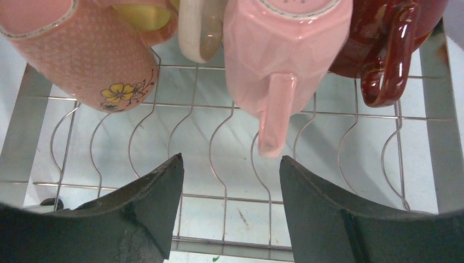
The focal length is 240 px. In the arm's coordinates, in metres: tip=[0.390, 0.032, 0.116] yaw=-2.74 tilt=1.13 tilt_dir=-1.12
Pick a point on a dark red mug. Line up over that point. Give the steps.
Dark red mug: at (393, 24)
Where the gripper would land: (241, 170)
Gap right in the image ≈ 0.111 m
Gap up in the image ≈ 0.091 m
Image right, in the arm's axes = (cos(yaw), sin(yaw)) = (cos(-2.74), sin(-2.74)) = (-0.920, -0.391)
Image up, in the arm's axes = (-sin(yaw), cos(yaw)) = (0.391, -0.920)
Move = gap right × image right + gap up × image up = 0.111 × (-0.920, -0.391) + 0.091 × (0.391, -0.920) = (-0.067, -0.127) m
Goal = tip + move = (0.390, 0.032) + (-0.067, -0.127) = (0.323, -0.095) m
Distance to move = √((-0.067)² + (-0.127)²) = 0.144 m
Lined up before moving (within 0.02 m)? 0.144 ≥ 0.02, so no
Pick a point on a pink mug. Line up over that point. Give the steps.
Pink mug: at (285, 35)
Where the gripper would land: (241, 170)
Gap right in the image ≈ 0.031 m
Gap up in the image ≈ 0.056 m
Image right, in the arm's axes = (cos(yaw), sin(yaw)) = (cos(-2.74), sin(-2.74)) = (-0.920, -0.391)
Image up, in the arm's axes = (-sin(yaw), cos(yaw)) = (0.391, -0.920)
Move = gap right × image right + gap up × image up = 0.031 × (-0.920, -0.391) + 0.056 × (0.391, -0.920) = (-0.007, -0.064) m
Goal = tip + move = (0.390, 0.032) + (-0.007, -0.064) = (0.383, -0.032) m
Distance to move = √((-0.007)² + (-0.064)²) = 0.064 m
Lined up before moving (within 0.02 m)? 0.064 ≥ 0.02, so no
